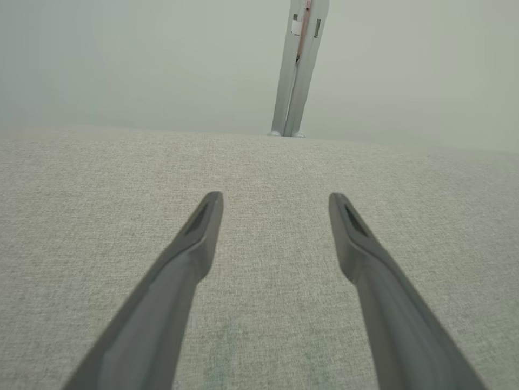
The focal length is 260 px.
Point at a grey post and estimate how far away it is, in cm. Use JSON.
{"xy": [299, 65], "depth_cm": 60.0}
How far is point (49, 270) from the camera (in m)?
0.162
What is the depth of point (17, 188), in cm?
21.6
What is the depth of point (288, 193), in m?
0.256
